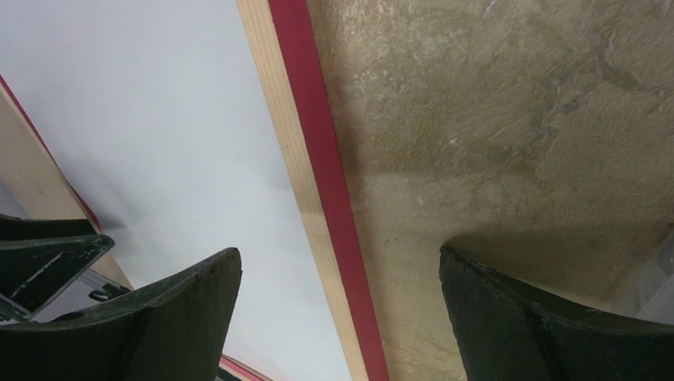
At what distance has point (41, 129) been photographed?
0.348m

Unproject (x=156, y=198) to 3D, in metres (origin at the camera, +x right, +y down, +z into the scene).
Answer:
(-0.156, 0.003, 0.286)

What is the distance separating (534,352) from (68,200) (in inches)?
21.30

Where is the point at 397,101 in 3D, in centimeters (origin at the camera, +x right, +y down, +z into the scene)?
(2.0, -3.4, 12.5)

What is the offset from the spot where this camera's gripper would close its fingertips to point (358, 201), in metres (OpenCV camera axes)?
(0.009, -0.023, 0.014)

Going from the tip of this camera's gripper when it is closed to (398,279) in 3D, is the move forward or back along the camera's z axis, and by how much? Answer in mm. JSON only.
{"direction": "forward", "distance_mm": 28}

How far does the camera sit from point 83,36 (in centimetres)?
21.3

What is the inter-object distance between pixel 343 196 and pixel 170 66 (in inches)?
4.61

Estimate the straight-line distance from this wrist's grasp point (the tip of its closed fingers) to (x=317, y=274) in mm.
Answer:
69

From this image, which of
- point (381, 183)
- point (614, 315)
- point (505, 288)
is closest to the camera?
point (614, 315)

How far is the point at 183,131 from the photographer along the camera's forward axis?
8.25 inches

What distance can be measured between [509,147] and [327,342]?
0.200 m

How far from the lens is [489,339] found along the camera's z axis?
0.098 metres

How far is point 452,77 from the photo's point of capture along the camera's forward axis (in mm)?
111

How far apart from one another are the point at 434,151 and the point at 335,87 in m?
0.046

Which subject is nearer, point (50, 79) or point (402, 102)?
point (402, 102)

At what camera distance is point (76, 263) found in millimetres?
307

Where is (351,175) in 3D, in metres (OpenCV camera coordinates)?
(0.004, -0.009, 0.157)

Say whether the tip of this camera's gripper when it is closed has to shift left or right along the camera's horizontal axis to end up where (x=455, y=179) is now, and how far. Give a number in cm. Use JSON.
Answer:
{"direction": "right", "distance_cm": 4.4}

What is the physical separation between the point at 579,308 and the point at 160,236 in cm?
33.7

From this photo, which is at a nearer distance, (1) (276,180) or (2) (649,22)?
(2) (649,22)

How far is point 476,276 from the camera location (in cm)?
10.7

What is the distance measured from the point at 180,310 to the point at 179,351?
11 mm

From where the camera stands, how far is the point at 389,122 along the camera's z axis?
5.19 inches

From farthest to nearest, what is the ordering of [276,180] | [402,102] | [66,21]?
[66,21] > [276,180] > [402,102]

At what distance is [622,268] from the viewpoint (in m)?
0.113

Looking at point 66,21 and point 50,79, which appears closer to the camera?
point 66,21
